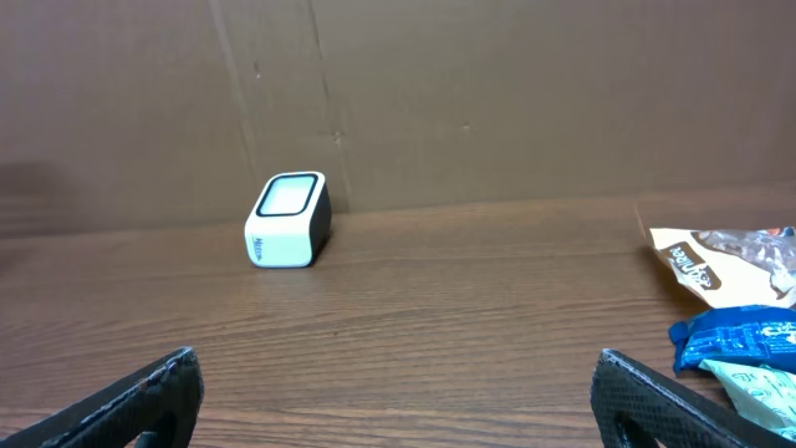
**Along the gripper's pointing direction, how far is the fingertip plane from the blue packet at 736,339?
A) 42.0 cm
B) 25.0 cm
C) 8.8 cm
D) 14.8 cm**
D)

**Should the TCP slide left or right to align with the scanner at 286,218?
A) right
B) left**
B)

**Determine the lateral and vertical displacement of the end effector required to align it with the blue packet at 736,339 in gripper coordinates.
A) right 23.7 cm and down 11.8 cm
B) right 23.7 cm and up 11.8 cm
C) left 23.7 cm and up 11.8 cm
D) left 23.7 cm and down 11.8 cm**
A)

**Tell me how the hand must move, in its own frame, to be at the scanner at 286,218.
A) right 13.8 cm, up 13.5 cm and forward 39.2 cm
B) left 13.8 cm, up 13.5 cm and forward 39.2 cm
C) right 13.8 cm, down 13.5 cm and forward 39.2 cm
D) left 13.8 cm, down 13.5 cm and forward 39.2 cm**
D)

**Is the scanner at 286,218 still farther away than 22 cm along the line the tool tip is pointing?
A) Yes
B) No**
A)

